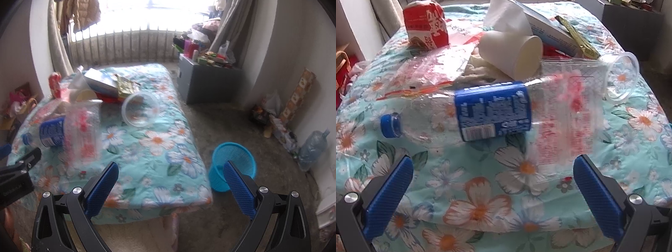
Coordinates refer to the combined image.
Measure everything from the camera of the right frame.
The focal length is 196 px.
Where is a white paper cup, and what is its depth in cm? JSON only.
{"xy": [517, 54], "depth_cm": 25.9}
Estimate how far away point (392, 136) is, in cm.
21.6
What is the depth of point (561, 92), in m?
0.195
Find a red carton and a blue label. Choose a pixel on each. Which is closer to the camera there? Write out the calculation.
Red carton: pixel (426, 24), depth ≈ 33.6 cm
Blue label: pixel (490, 112), depth ≈ 20.2 cm
Depths: 20.2 < 33.6
Answer: blue label
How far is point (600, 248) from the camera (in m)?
0.171
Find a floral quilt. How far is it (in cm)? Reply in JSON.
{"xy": [478, 194], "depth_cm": 19.8}
